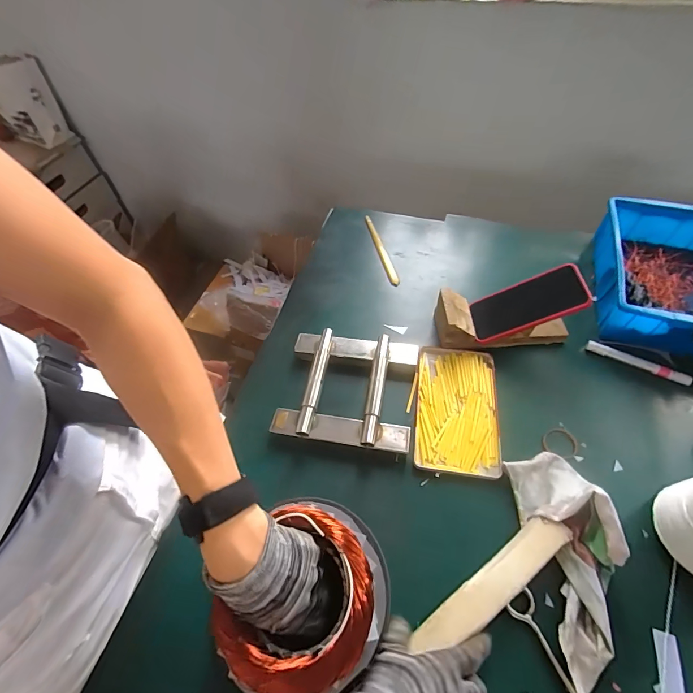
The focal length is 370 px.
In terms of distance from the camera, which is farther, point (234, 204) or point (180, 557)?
point (234, 204)

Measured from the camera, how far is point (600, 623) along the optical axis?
379mm

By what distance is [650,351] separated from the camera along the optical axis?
57.5cm

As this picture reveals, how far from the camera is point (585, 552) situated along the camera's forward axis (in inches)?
16.46

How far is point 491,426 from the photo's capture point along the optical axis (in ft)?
1.729

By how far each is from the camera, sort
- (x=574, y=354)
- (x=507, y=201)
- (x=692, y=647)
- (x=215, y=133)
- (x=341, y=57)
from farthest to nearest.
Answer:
(x=215, y=133)
(x=507, y=201)
(x=341, y=57)
(x=574, y=354)
(x=692, y=647)

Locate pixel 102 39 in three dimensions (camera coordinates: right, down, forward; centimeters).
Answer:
(-92.6, -116.6, 139.7)

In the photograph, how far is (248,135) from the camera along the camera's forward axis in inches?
65.12

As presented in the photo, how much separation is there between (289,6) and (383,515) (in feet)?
4.619

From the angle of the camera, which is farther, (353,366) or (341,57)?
(341,57)

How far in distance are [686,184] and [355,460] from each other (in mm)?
1379

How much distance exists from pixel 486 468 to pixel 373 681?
27.3 centimetres

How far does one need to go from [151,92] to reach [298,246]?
1058mm

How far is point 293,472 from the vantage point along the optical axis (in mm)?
511

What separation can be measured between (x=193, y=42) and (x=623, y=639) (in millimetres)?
1951

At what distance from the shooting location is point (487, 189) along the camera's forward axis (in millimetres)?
1475

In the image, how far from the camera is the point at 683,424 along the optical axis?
0.519 m

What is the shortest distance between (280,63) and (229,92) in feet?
0.963

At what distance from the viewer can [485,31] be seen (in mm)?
933

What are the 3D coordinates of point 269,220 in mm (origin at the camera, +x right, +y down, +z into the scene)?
(-333, -549, 1601)

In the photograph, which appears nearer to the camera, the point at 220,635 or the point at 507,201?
the point at 220,635

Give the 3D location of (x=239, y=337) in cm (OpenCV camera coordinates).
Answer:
(-34.2, -2.8, 117.6)

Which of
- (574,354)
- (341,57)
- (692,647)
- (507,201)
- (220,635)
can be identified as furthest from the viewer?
(507,201)
